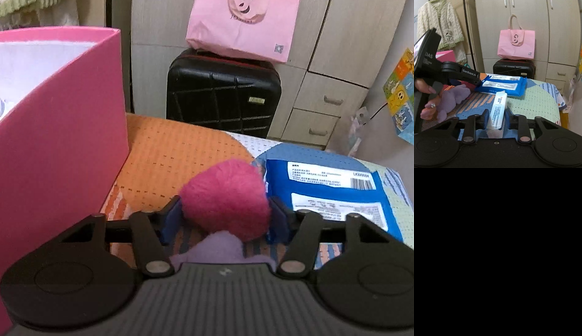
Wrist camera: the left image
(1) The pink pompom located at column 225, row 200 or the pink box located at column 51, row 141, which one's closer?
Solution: The pink box, it seems.
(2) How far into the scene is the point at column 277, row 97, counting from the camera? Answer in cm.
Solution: I'd estimate 65.9 centimetres.
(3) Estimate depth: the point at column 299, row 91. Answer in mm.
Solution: It's roughly 873 millimetres from the lens.
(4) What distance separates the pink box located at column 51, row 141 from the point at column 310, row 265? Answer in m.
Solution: approx 0.114 metres
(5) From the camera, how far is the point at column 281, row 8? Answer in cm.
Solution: It's 54.0 centimetres away.
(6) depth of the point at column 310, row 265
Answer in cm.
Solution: Looks like 6.0 centimetres.
